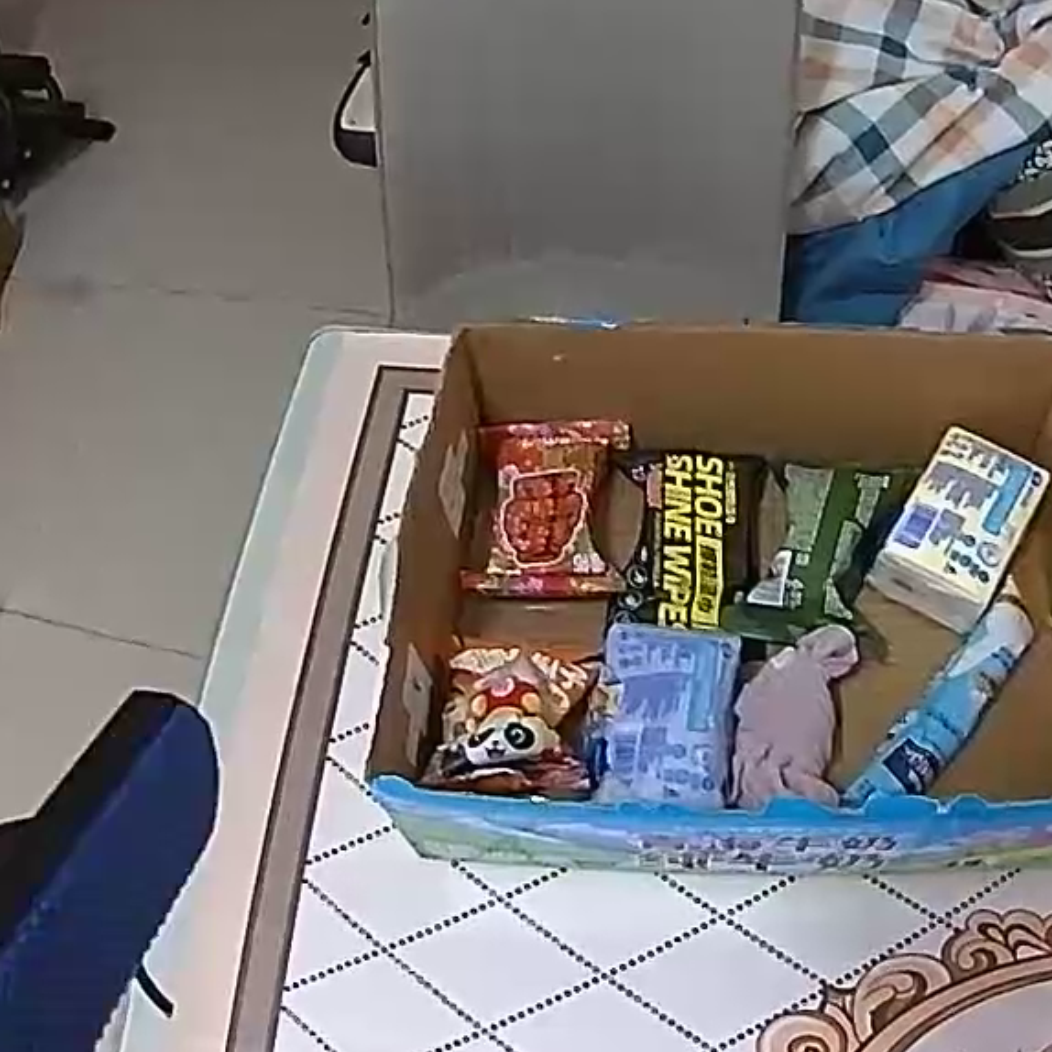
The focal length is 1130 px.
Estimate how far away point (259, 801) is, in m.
0.530
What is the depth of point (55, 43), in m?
2.239
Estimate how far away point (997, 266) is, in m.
1.304
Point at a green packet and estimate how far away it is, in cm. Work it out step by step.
Pixel: (827, 501)
Edge pixels: (786, 641), (829, 469)
Size in the image = √((829 − 786)² + (641 − 469)²) = 177 px
Actual size ≈ 9.7 cm
Distance from the camera = focal length × actual size / size in the image = 1130 × 9.7 / 177 = 61.9 cm
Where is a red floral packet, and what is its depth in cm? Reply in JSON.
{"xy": [552, 468], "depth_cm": 62.1}
